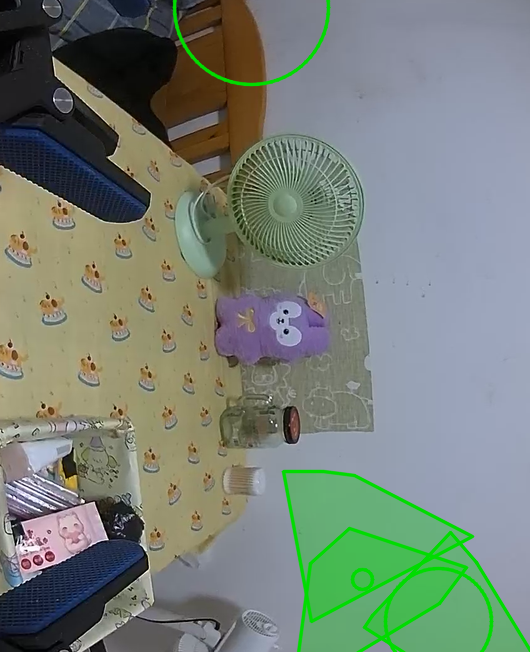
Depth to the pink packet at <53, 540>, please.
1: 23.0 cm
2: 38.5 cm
1
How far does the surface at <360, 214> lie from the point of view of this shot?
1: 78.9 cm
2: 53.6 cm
2
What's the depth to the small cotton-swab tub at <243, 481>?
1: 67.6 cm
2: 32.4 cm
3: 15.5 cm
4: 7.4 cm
1
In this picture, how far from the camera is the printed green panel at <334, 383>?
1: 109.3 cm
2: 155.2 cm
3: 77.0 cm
3
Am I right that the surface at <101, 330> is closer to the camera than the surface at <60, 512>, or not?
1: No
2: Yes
1
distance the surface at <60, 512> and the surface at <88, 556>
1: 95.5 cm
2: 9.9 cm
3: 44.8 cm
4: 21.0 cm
4
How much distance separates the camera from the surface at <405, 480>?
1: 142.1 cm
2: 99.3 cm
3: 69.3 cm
3
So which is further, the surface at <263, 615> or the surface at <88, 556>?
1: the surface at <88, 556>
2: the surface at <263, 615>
2
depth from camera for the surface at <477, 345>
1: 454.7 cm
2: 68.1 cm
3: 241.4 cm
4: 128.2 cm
2
